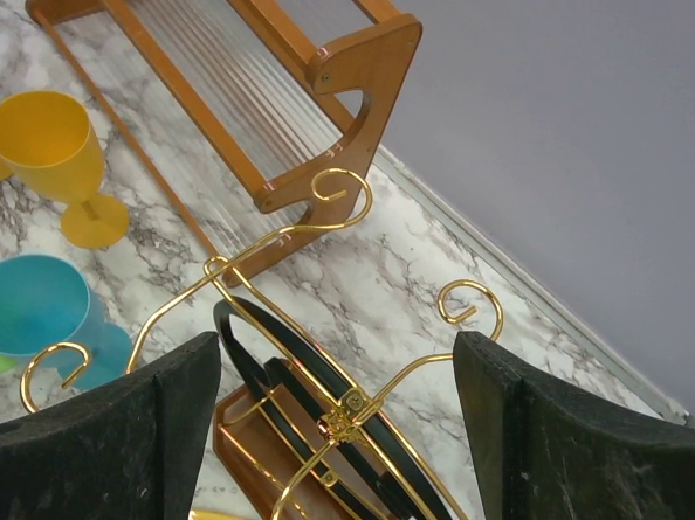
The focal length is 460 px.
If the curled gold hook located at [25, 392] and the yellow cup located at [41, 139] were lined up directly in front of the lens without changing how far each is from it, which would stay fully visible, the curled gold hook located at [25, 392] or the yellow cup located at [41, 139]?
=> The curled gold hook.
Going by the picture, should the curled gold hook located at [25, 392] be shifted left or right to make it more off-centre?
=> Left.
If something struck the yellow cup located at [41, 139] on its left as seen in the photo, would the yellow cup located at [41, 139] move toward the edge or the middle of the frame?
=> The middle.
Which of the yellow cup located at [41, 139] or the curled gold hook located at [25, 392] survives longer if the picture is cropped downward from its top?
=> The curled gold hook.
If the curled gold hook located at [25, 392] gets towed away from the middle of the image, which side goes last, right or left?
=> Right.
